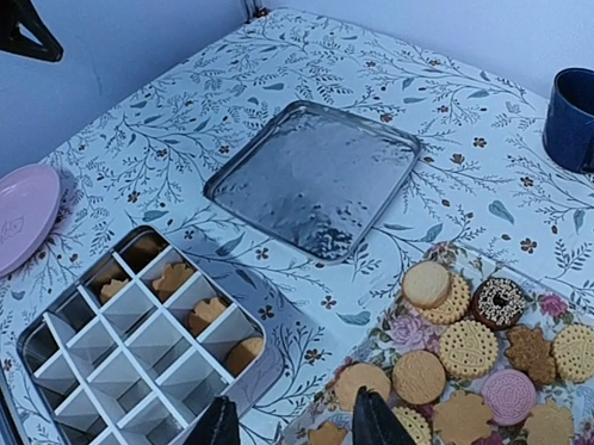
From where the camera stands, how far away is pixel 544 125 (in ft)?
1.384

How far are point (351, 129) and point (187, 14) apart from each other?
454 mm

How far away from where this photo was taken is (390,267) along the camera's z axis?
1.161 feet

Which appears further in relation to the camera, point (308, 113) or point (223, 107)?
point (223, 107)

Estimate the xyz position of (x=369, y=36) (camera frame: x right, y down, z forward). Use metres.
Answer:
(0.118, -0.300, 0.604)

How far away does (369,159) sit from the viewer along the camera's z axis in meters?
0.432

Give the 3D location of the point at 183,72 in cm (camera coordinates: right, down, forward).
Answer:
(-19.2, -25.2, 63.4)

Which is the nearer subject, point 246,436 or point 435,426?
point 435,426

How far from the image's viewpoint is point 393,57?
0.553 meters

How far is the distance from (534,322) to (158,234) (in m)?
0.338

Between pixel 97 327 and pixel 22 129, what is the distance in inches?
18.11

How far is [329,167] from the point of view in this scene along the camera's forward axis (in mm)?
436

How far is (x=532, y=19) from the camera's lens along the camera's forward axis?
407 millimetres

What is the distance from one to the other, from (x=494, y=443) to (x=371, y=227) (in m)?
0.221

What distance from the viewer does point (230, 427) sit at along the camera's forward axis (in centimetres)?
8.8

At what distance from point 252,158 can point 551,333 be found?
1.184 feet

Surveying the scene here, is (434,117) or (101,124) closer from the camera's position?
(434,117)

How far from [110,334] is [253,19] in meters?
0.683

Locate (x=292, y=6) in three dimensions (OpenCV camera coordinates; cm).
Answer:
(-0.7, -41.8, 71.4)

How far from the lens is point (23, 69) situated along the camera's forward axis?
522 millimetres

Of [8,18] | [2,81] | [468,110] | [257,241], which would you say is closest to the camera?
[8,18]

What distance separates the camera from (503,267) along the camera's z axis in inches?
12.85

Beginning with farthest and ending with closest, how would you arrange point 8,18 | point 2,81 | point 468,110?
point 2,81 > point 468,110 > point 8,18
